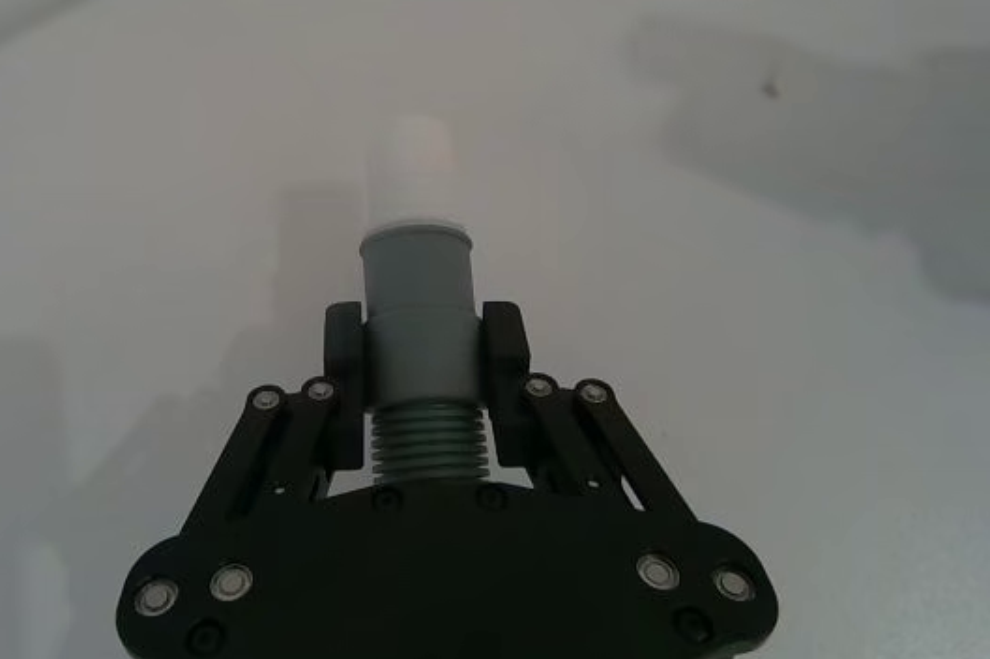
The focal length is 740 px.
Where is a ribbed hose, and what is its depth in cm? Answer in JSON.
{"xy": [425, 439], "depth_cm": 14.7}
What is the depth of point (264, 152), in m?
0.259
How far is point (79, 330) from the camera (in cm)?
23.3
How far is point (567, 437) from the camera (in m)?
0.133
